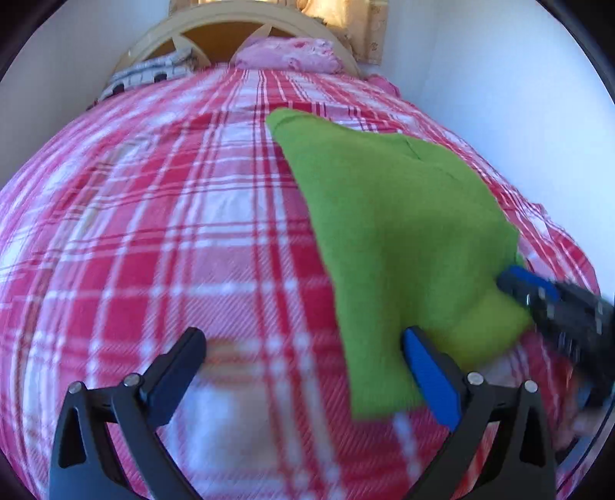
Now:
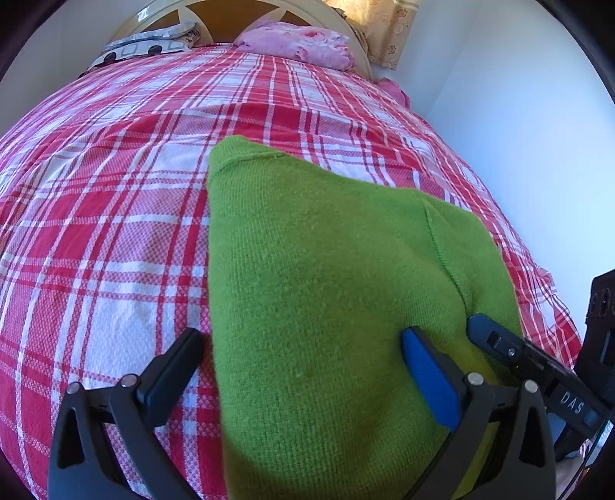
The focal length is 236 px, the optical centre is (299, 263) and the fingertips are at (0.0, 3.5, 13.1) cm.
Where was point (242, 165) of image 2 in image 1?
[296, 119]
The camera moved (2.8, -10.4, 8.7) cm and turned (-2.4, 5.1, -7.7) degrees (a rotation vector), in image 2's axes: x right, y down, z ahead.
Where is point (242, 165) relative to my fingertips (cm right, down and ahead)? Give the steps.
Same point in image 1: (296, 119)
Lens distortion: too large to triangulate
Depth ≈ 14.0 cm
Right of the camera ≈ -3.7 cm
Down from the camera ≈ -6.3 cm
From the fingertips = (right, down, depth) − fingertips = (-3.7, -6.3, 14.0) − (0.0, 3.5, 13.1) = (-3.7, -9.8, 0.9) cm
Between the fingers? no
